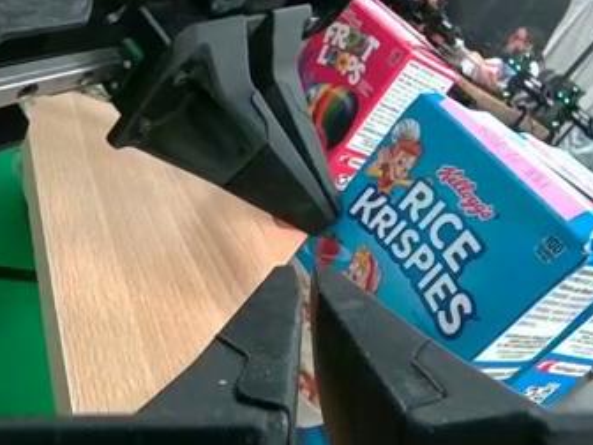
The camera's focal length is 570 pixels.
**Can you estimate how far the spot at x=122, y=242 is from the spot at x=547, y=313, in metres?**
Approx. 0.163m.

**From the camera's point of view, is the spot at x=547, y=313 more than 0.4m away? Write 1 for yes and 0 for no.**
0

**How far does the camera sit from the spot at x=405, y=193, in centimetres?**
Approx. 19.0cm.

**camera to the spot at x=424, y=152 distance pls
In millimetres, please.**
Approx. 187mm.

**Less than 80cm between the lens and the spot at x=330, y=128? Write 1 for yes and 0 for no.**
1

